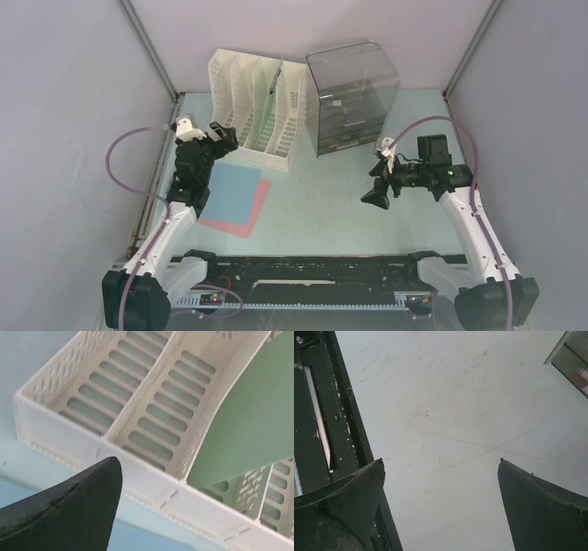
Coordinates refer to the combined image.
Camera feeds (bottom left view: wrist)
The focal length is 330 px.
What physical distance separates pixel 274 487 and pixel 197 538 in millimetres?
131

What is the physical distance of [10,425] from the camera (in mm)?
382

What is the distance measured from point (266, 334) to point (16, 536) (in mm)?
278

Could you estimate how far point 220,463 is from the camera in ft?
1.118

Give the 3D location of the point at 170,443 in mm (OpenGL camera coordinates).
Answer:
(31, -3, -413)

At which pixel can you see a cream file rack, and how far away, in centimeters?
(144, 415), 42.3 centimeters

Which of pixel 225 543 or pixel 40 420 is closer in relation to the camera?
pixel 40 420

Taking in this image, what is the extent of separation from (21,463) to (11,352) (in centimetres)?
14.3

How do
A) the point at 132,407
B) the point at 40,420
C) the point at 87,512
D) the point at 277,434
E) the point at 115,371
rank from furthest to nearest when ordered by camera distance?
the point at 115,371 > the point at 132,407 > the point at 40,420 > the point at 277,434 > the point at 87,512

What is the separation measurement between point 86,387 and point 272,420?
8.96 inches

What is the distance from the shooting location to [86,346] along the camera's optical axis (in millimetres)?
387

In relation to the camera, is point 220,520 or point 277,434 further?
point 220,520

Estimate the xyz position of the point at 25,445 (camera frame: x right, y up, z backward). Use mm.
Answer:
(-122, -4, -375)

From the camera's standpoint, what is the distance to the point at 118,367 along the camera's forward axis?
1.457 feet

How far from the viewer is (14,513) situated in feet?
0.312

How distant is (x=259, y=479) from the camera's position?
0.348 meters

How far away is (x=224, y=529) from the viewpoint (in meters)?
0.337

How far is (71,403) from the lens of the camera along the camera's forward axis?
15.95 inches
